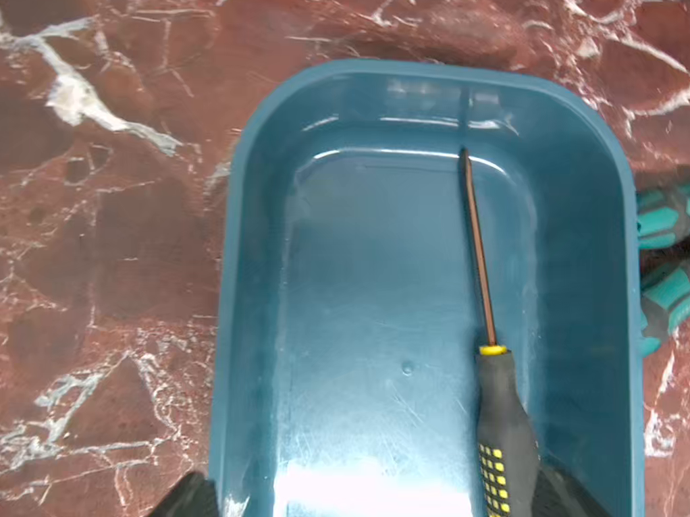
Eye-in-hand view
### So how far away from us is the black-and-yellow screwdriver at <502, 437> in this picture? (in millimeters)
It's roughly 213 mm from the lens.

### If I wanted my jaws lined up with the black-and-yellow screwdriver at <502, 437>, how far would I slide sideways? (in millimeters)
Should be 60 mm to the right.

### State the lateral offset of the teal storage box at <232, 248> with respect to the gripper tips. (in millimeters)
About 52 mm to the left, I think.

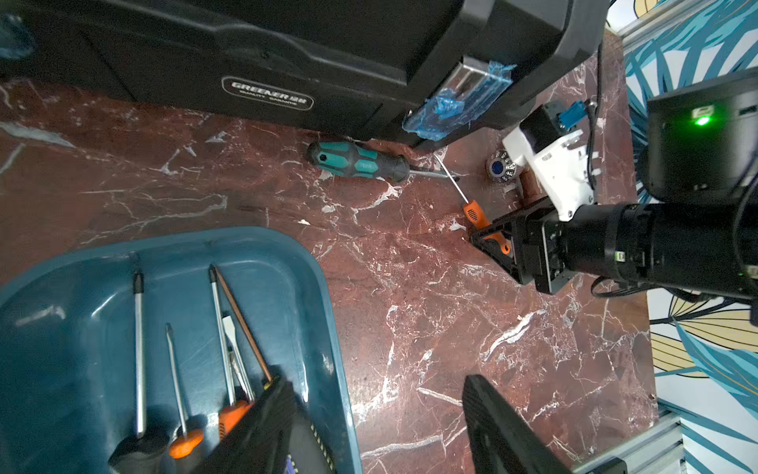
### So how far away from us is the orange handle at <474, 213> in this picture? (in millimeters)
It's roughly 323 mm from the lens.

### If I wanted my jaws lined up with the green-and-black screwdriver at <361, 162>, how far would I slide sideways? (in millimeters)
Should be 15 mm to the left.

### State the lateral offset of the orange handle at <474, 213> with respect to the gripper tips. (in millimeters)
About 117 mm to the right, I think.

